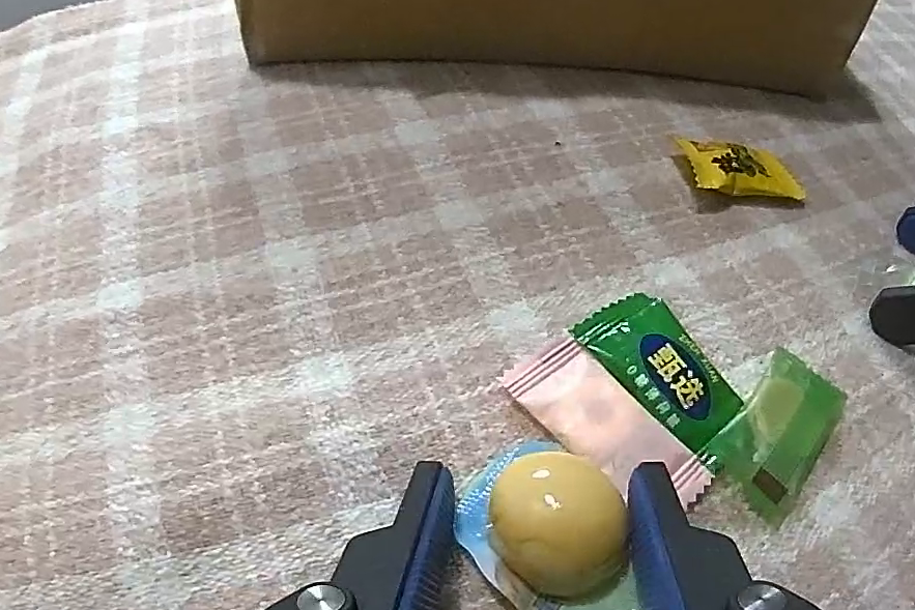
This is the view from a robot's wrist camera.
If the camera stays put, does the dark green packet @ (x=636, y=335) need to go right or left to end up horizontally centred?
left
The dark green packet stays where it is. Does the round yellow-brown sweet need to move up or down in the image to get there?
up
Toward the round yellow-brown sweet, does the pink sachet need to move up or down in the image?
down
